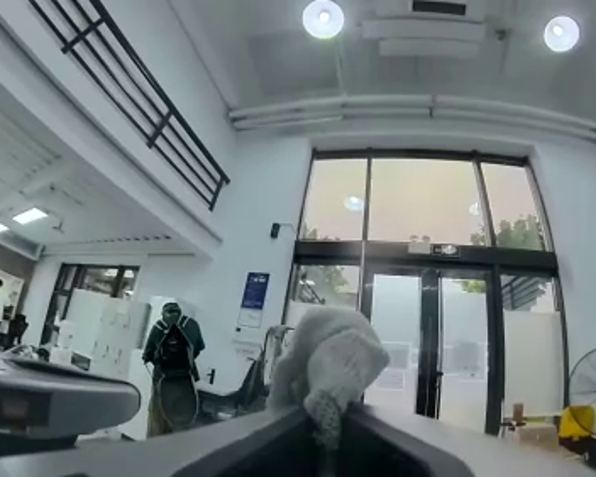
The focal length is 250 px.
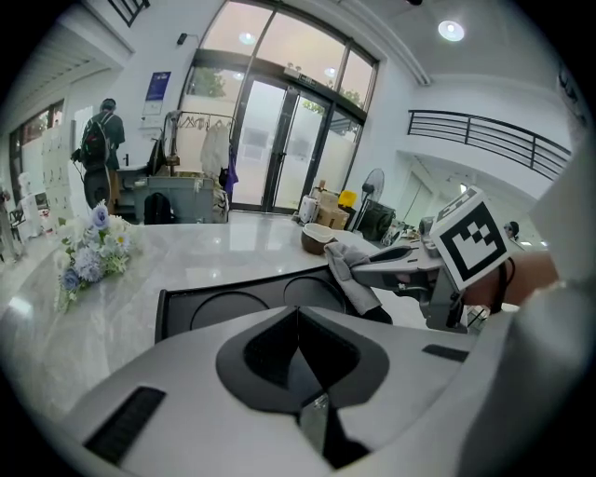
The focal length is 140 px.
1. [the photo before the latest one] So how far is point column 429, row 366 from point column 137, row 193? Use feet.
11.5 feet
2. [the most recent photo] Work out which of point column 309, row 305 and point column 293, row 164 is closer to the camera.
point column 309, row 305
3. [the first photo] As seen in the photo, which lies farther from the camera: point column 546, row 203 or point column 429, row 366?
point column 546, row 203
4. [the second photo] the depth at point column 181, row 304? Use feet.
0.4 feet
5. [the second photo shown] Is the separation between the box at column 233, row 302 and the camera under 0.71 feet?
yep
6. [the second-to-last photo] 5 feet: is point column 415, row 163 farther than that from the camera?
yep
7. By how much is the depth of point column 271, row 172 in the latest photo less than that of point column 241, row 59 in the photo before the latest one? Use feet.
4.4 feet
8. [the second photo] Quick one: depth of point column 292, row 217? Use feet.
9.5 feet
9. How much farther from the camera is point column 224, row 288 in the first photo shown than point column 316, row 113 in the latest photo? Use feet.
3.3 feet
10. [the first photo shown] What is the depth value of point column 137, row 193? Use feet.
7.7 feet
